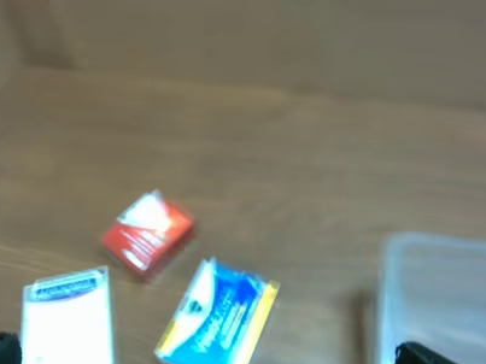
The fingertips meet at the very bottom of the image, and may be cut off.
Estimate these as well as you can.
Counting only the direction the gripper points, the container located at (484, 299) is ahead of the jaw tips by 26.3cm.
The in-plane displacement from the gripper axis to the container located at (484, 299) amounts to 29.7cm right and 18.8cm down.
